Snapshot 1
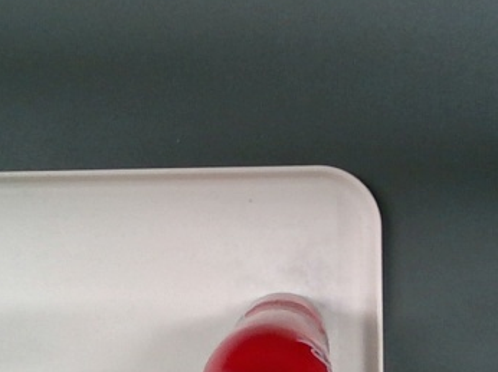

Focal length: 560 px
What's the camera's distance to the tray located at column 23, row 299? 0.331 m.
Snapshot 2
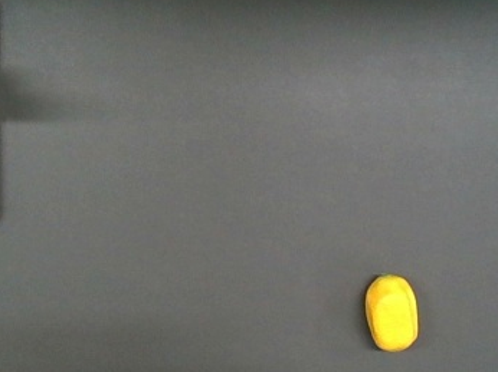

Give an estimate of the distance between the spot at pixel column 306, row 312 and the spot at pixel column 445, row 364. 0.163 m.
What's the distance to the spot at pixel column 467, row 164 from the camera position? 0.574 m.
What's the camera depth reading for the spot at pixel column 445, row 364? 0.583 m.
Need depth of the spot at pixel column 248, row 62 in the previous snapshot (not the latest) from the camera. 0.329 m.
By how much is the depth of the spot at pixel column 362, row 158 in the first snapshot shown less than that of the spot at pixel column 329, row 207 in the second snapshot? 0.263 m.
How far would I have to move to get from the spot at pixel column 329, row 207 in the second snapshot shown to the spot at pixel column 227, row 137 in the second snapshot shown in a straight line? 0.129 m.
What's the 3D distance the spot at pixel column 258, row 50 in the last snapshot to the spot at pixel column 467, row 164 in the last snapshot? 0.248 m.
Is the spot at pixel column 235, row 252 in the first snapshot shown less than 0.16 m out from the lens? No.
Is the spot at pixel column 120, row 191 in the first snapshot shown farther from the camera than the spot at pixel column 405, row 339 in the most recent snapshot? No.
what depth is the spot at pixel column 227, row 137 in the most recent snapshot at 0.584 m.
